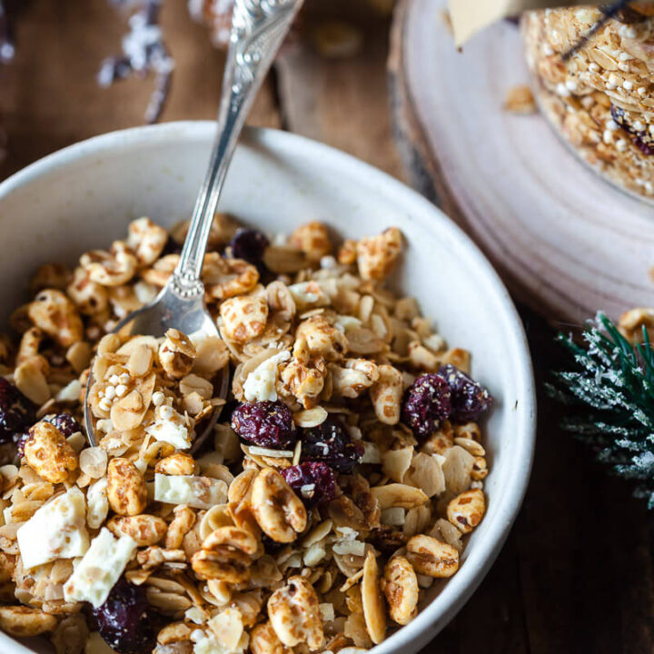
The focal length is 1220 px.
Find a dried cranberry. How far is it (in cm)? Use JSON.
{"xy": [426, 404], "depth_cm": 33.4}
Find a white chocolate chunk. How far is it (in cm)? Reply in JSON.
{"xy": [55, 530], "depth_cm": 30.7}
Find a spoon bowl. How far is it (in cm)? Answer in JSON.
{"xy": [157, 328], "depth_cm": 35.5}
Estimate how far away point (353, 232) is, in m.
0.381
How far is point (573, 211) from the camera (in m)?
0.382
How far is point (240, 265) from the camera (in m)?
0.361
